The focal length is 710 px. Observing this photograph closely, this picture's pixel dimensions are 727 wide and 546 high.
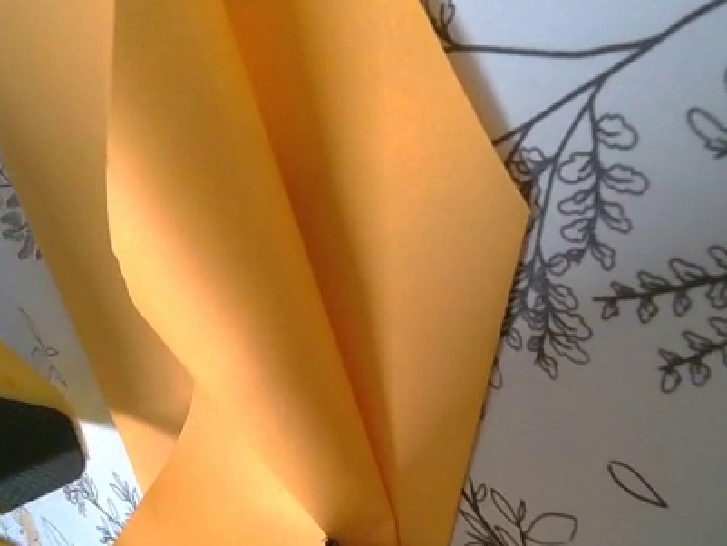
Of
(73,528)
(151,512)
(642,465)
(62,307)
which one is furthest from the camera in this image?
(73,528)

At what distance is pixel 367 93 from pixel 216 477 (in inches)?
2.44

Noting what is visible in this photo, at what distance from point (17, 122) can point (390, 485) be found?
0.319 ft

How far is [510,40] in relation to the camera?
6.3 centimetres

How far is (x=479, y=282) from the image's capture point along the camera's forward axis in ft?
0.227

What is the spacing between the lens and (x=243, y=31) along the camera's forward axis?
77 millimetres

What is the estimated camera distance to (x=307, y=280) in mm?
78

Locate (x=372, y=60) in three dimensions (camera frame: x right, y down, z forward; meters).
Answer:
(0.001, -0.020, 0.069)

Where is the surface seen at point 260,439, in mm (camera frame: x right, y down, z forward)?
(-13, 20, 84)

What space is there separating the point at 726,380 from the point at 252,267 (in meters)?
0.046

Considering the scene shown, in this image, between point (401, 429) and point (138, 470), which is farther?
point (138, 470)

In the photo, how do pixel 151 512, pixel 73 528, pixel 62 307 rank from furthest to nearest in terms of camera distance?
1. pixel 73 528
2. pixel 62 307
3. pixel 151 512

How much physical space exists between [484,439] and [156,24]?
5.5 centimetres

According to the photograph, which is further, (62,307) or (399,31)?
(62,307)

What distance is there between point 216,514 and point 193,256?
0.048 metres

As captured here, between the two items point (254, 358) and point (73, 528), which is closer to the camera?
point (254, 358)

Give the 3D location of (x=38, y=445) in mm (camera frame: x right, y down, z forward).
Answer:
(-60, 32, 126)

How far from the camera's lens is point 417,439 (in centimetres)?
7.8

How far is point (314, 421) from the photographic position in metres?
0.080

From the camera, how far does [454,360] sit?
0.073m

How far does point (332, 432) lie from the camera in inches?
3.14

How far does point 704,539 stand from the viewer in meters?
0.061

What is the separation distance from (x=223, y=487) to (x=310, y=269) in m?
0.042
